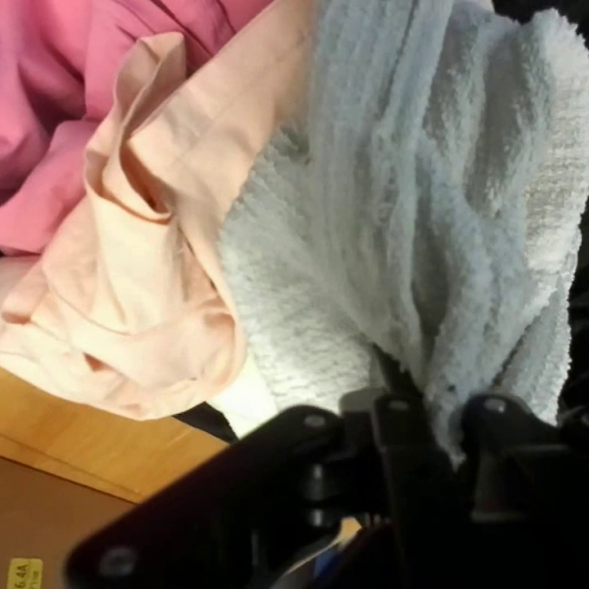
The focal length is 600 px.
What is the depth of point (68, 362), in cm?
31.9
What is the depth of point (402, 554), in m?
0.08
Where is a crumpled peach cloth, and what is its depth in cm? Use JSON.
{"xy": [146, 279], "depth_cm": 28.1}
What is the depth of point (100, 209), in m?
0.26
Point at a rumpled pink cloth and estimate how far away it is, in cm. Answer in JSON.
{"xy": [16, 123], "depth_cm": 28.2}
